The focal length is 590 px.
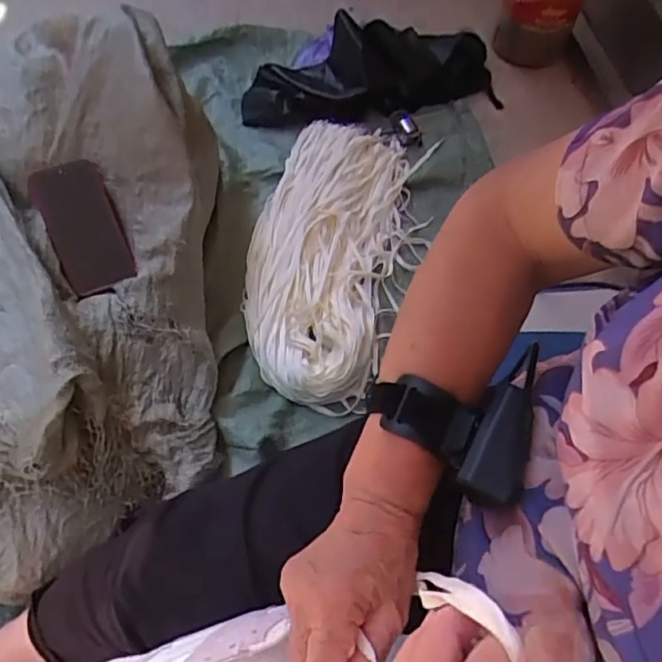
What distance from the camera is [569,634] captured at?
0.305 m

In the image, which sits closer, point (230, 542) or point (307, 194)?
point (230, 542)

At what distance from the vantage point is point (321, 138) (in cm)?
107.8

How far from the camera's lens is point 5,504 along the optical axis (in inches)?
24.68

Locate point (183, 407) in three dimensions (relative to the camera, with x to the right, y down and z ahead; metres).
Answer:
(-0.189, 0.098, 0.757)

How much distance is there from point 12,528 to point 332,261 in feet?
1.815

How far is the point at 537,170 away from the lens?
32.9cm

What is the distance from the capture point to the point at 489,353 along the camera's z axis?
360mm

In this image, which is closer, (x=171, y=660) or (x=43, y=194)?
(x=171, y=660)

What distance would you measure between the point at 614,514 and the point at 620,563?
20mm

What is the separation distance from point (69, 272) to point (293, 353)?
30.7 cm

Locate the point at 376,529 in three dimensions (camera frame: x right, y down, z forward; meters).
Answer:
(0.026, 0.113, 0.337)

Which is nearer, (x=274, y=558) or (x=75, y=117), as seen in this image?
(x=274, y=558)

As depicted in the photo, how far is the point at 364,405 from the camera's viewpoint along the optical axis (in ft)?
2.771

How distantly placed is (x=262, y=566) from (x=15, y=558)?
361 millimetres

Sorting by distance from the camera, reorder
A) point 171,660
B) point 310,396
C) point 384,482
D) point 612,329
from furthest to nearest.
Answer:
1. point 310,396
2. point 171,660
3. point 384,482
4. point 612,329

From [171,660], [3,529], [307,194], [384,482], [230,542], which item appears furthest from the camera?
[307,194]

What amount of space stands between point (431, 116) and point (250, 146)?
0.356m

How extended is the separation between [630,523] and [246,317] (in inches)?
29.18

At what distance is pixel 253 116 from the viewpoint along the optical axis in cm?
116.2

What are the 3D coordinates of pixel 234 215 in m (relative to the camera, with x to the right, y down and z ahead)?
(-0.166, -0.198, 1.018)

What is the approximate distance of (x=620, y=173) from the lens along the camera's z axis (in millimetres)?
275

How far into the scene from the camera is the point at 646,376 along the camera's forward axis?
0.246 metres
